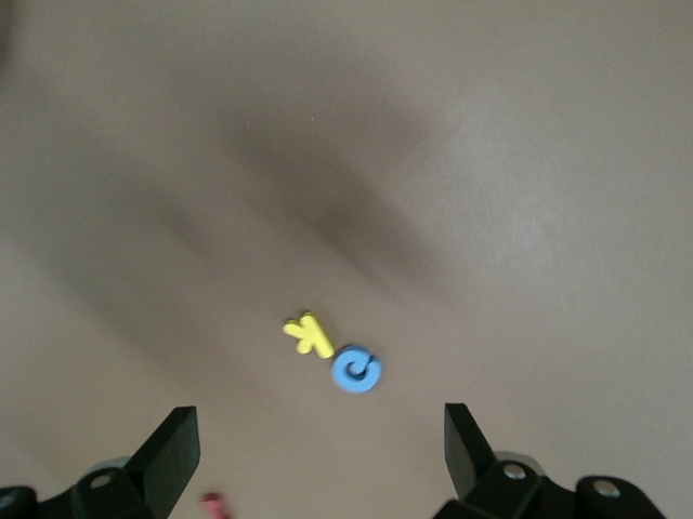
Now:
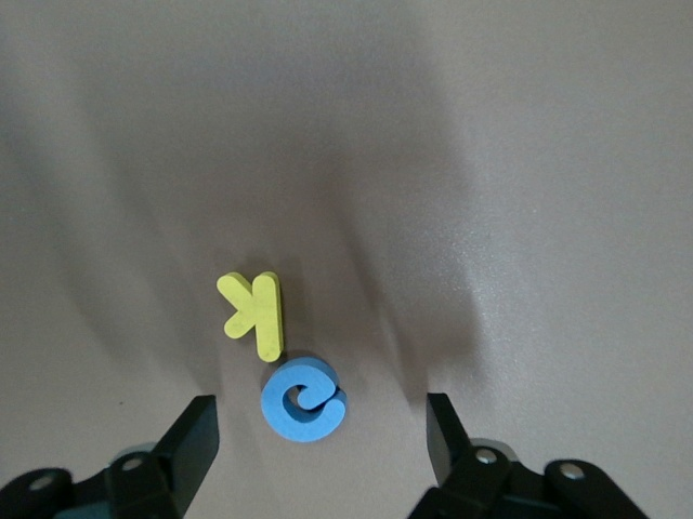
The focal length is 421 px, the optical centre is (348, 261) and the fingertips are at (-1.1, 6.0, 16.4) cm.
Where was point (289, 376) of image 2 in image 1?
[341, 360]
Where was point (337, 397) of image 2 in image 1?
[372, 362]
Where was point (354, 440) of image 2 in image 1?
[393, 381]
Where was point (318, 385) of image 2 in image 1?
[358, 359]
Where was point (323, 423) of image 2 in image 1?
[370, 378]
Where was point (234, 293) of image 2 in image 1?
[295, 330]
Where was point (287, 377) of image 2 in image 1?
[341, 361]
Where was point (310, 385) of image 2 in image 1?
[356, 360]
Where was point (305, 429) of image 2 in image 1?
[361, 384]
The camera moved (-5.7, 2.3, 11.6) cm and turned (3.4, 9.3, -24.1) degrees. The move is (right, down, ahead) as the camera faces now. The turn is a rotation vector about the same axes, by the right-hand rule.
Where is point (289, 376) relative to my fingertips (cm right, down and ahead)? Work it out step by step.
Same point in image 1: (341, 360)
Lens distortion: small
With the camera's turn undone = (341, 360) rotated by (-3.4, -9.3, 24.1) degrees = (226, 362)
Parallax in x = 226 - 289 = -63 px
Pixels from centre = 226 - 348 = -122 px
Depth = (focal length * move right - pixels from centre * move ahead) / parallax = (421 * (-5.7) - (-122) * 11.6) / (-63) = (-2399.7 - (-1415.2)) / (-63) = -984.5 / (-63) = 15.6 cm
Right of the camera = (x - centre x) * depth / focal length = (289 - 348) * 15.6 / 421 = -2.2 cm
Down from the camera = (y - centre y) * depth / focal length = (376 - 261) * 15.6 / 421 = 4.3 cm
Offset = (right, down, depth) - fingertips = (-2.2, 4.3, 15.6) - (-1.1, 6.0, 16.4) = (-1.1, -1.7, -0.8) cm
Is that point where the fingertips would close? maybe
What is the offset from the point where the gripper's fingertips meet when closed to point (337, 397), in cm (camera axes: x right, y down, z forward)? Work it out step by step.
Same point in image 1: (372, 362)
Lens distortion: small
With the camera's turn undone = (372, 362) rotated by (-3.4, -9.3, 24.1) degrees = (255, 376)
Parallax in x = 255 - 337 = -82 px
Pixels from centre = 255 - 348 = -93 px
Depth = (focal length * move right - pixels from centre * move ahead) / parallax = (421 * (-5.7) - (-93) * 11.6) / (-82) = (-2399.7 - (-1078.8)) / (-82) = -1320.9 / (-82) = 16.1 cm
Right of the camera = (x - centre x) * depth / focal length = (337 - 348) * 16.1 / 421 = -0.4 cm
Down from the camera = (y - centre y) * depth / focal length = (397 - 261) * 16.1 / 421 = 5.2 cm
Offset = (right, down, depth) - fingertips = (-0.4, 5.2, 16.1) - (-1.1, 6.0, 16.4) = (0.7, -0.8, -0.3) cm
Is that point where the fingertips would close? yes
